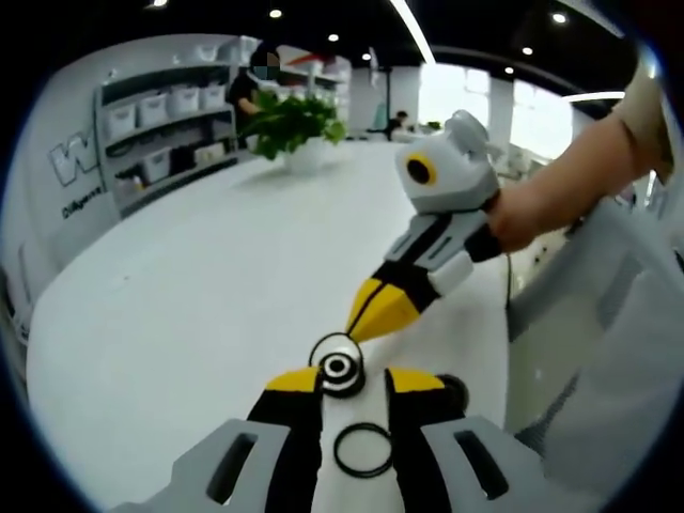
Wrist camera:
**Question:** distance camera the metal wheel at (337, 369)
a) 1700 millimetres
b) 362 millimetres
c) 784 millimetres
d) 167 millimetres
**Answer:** d)

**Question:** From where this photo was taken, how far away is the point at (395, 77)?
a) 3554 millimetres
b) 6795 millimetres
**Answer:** a)

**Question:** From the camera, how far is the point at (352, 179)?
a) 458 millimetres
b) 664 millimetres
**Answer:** b)

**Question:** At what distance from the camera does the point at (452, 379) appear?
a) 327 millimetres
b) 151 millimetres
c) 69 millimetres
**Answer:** b)

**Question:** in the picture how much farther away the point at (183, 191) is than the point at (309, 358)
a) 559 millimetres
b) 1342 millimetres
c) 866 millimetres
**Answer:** a)

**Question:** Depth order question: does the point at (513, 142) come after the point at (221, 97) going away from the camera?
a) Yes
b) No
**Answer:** a)

